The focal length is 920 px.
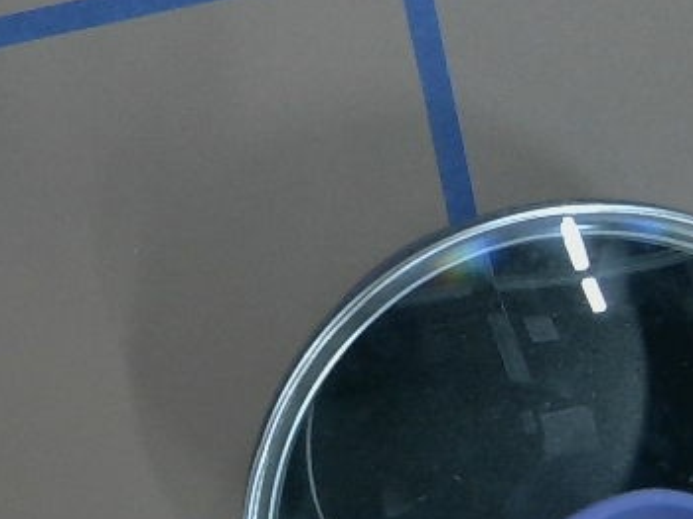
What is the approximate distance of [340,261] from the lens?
0.32m

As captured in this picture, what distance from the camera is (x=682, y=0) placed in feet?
1.01

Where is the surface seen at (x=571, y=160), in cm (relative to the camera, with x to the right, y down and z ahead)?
(7.6, -3.4, 31.2)

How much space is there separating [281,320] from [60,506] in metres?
0.10

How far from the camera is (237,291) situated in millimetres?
315

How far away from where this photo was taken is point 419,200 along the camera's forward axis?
313mm

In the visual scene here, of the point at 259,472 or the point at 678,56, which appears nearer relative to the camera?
the point at 259,472

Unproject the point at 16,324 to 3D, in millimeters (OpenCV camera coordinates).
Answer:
(-114, 23, 317)

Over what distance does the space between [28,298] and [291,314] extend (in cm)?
9.1

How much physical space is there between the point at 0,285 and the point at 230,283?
79 millimetres

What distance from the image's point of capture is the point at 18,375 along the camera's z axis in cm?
31.8

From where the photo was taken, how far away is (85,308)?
0.32m

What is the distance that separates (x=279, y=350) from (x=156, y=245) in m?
0.06

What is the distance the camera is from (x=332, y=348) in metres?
0.23

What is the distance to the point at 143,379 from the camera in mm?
318

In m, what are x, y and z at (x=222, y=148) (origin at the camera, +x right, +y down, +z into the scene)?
(-0.042, -0.038, 0.312)

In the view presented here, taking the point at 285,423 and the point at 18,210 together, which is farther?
the point at 18,210

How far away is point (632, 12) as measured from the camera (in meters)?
0.31

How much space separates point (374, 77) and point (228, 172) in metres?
0.06

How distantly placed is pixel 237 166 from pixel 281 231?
0.03 meters
